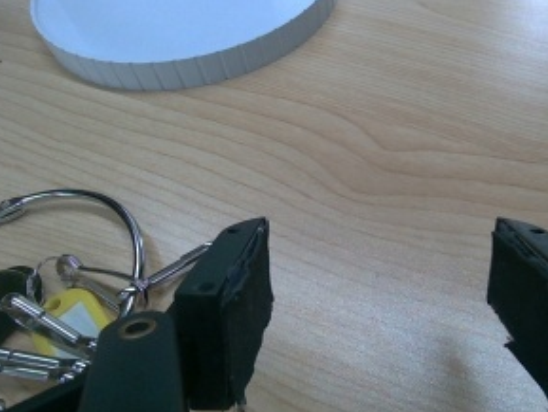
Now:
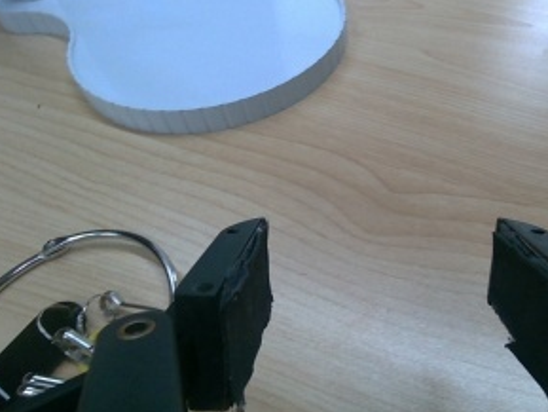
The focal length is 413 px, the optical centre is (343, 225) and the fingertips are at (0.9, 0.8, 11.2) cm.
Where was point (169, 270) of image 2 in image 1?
[135, 234]
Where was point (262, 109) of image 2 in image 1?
[242, 63]
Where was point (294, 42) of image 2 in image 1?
out of view
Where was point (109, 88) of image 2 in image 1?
[74, 39]
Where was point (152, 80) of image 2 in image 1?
[122, 32]
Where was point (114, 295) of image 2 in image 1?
[73, 259]
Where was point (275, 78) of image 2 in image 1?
[257, 30]
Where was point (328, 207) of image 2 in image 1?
[313, 166]
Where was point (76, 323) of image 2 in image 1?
[26, 288]
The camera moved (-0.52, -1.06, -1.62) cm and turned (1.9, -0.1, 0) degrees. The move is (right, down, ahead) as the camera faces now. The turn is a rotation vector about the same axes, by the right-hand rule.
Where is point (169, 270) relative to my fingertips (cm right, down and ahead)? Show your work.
Same point in image 1: (135, 234)
Lens distortion: small
With the camera's turn undone = (135, 234) rotated by (-1.9, 0.1, 0) degrees = (136, 248)
Shift in x = 136 - 169 = -33 px
Pixels from centre = 136 - 343 = -207 px
Depth = (focal length * move right - pixels from centre * move ahead) / shift = (413 * (-0.52) - (-207) * (-1.62)) / (-33) = (-214.76 - 335.34) / (-33) = -550.1 / (-33) = 16.7 cm
Right of the camera = (x - centre x) * depth / focal length = (169 - 343) * 16.7 / 413 = -7.0 cm
Down from the camera = (y - centre y) * depth / focal length = (270 - 225) * 16.7 / 413 = 1.8 cm
Offset = (right, down, depth) - fingertips = (-7.0, 1.8, 16.7) - (0.9, 0.8, 11.2) = (-7.9, 1.0, 5.5) cm
Between the fingers? no
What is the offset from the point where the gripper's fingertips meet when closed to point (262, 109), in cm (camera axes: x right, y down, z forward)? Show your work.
Same point in image 1: (242, 63)
Lens distortion: small
With the camera's turn undone = (242, 63) rotated by (-1.9, 0.1, 0) degrees = (244, 79)
Shift in y = 79 - 109 = -30 px
Pixels from centre = 79 - 225 = -146 px
Depth = (focal length * move down - pixels from centre * move ahead) / shift = (413 * (-1.06) - (-146) * (-1.62)) / (-30) = (-437.78 - 236.52) / (-30) = -674.3 / (-30) = 22.5 cm
Right of the camera = (x - centre x) * depth / focal length = (262 - 343) * 22.5 / 413 = -4.4 cm
Down from the camera = (y - centre y) * depth / focal length = (109 - 225) * 22.5 / 413 = -6.3 cm
Offset = (right, down, depth) - fingertips = (-4.4, -6.3, 22.5) - (0.9, 0.8, 11.2) = (-5.3, -7.1, 11.3) cm
Between the fingers? no
